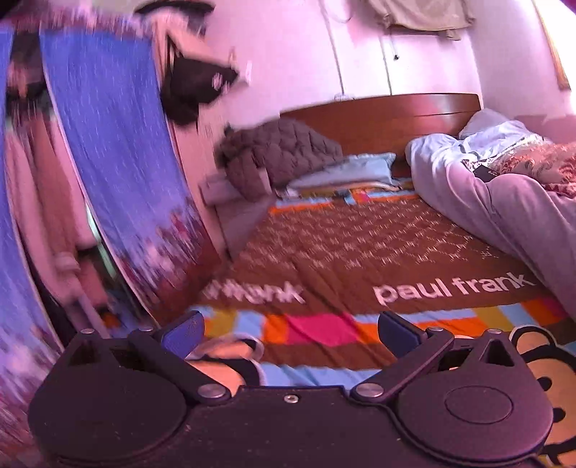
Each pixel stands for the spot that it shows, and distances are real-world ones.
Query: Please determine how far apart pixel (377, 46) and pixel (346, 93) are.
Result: approx 0.44 metres
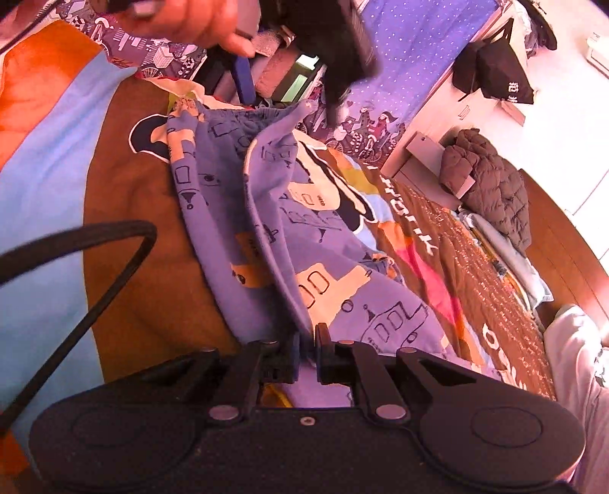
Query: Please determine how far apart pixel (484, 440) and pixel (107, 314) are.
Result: approx 0.13 metres
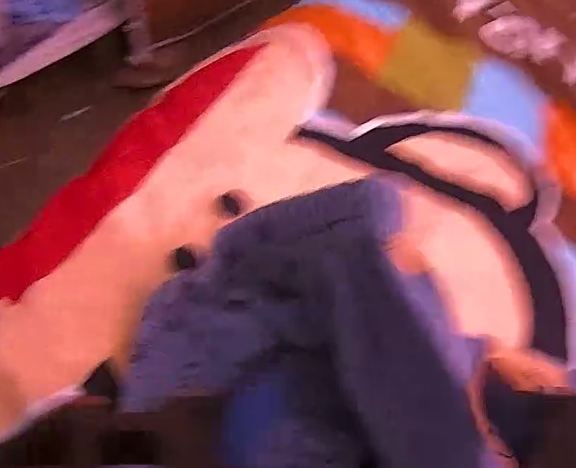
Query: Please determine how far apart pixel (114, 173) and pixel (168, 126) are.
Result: approx 0.04 metres
